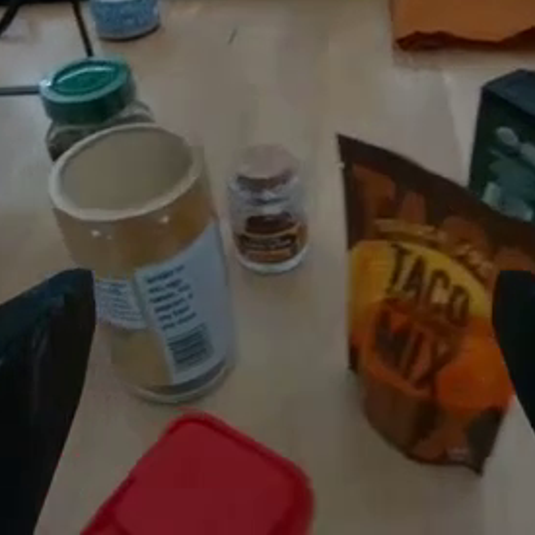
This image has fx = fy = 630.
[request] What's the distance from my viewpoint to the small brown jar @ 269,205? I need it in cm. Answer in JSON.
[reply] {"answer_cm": 31.5}
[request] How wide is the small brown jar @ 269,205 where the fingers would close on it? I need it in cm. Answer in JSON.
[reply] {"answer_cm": 3.8}
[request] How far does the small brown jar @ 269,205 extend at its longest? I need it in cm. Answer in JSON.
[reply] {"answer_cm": 6.9}
